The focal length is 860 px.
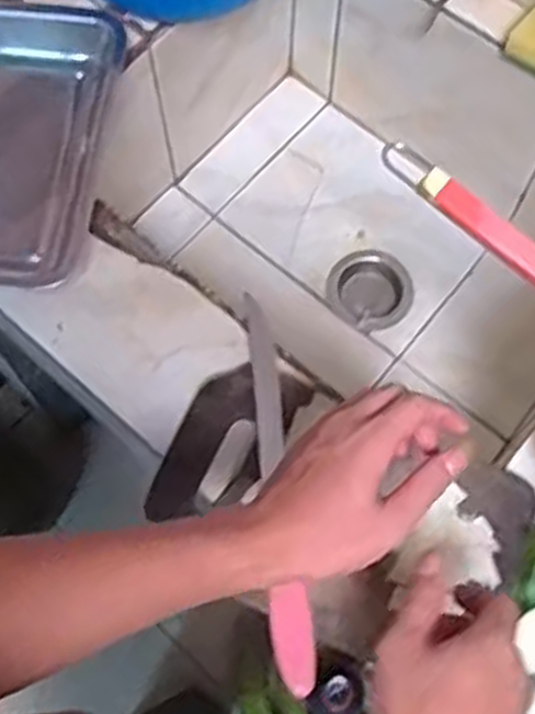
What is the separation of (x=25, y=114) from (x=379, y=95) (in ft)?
1.50

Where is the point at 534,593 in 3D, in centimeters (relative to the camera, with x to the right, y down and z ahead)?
(19.9, 17.3, 66.2)

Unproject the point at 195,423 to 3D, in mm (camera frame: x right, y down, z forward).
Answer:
(-57, 52, 713)

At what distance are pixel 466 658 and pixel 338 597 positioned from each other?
195 mm

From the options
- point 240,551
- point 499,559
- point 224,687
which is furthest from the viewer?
point 224,687

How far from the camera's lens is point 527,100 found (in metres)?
0.94

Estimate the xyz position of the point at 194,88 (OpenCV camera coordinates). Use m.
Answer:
(-0.088, -0.323, 1.010)

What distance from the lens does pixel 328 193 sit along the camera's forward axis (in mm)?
1119

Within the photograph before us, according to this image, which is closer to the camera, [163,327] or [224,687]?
[163,327]

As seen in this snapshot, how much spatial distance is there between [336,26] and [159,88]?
241 millimetres

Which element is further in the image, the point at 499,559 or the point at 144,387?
the point at 144,387

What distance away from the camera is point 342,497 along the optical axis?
503mm

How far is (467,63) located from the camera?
938 millimetres

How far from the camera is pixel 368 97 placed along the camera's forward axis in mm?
1076

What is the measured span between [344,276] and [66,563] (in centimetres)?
68.6

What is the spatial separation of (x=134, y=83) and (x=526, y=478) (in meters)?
0.55

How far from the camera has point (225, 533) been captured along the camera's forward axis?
1.626 feet

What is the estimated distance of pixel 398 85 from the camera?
1.04m

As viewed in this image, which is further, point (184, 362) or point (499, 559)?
point (184, 362)

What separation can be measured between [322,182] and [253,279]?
0.17 metres

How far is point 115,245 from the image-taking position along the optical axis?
786 millimetres

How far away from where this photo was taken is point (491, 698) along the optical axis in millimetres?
464

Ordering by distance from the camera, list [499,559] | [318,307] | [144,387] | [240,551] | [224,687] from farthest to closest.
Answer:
1. [224,687]
2. [318,307]
3. [144,387]
4. [499,559]
5. [240,551]
